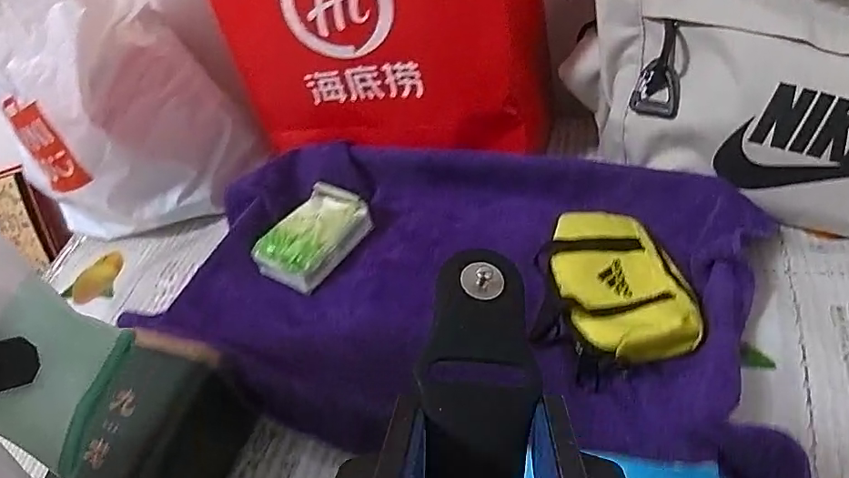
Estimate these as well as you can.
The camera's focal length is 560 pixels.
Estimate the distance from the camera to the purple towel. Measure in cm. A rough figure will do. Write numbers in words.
thirty-five centimetres
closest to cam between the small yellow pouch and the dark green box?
the dark green box
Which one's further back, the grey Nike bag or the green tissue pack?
the green tissue pack
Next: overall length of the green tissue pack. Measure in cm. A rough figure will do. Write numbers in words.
eight centimetres
